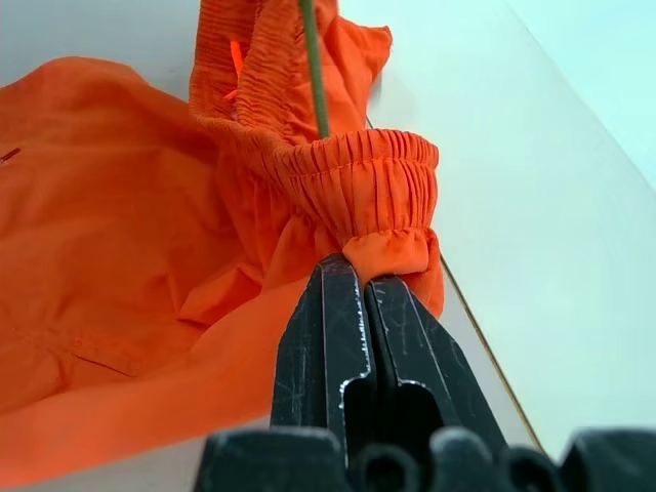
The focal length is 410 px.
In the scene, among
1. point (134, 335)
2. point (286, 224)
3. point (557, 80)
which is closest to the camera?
point (286, 224)

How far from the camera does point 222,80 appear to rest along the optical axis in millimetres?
176

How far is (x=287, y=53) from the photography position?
0.486 feet

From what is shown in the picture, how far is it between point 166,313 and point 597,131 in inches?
18.15

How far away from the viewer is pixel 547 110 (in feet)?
1.40

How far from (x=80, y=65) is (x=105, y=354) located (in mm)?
177

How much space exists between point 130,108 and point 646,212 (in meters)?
0.46

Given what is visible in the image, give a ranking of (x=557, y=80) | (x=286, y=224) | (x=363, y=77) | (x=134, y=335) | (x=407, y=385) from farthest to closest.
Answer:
(x=557, y=80) > (x=363, y=77) > (x=134, y=335) > (x=286, y=224) > (x=407, y=385)

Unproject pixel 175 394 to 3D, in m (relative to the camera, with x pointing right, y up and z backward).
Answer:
(-0.060, -0.061, -0.164)

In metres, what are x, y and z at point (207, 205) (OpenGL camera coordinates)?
(-0.066, 0.022, -0.232)

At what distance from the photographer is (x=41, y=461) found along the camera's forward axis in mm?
160

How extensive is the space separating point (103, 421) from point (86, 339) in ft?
0.15

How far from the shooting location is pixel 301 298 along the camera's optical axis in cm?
7.6

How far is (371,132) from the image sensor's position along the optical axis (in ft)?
0.32

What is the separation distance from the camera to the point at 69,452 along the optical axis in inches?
6.26

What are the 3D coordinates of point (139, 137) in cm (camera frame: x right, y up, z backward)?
(-11.0, 6.4, -24.3)

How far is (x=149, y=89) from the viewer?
252 millimetres

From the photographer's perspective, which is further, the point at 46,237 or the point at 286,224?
the point at 46,237

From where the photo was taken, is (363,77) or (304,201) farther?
(363,77)

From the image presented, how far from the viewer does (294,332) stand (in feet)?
0.22

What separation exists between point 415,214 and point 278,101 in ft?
0.27

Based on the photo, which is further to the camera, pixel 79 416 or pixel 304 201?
pixel 79 416

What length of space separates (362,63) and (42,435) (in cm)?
28.0
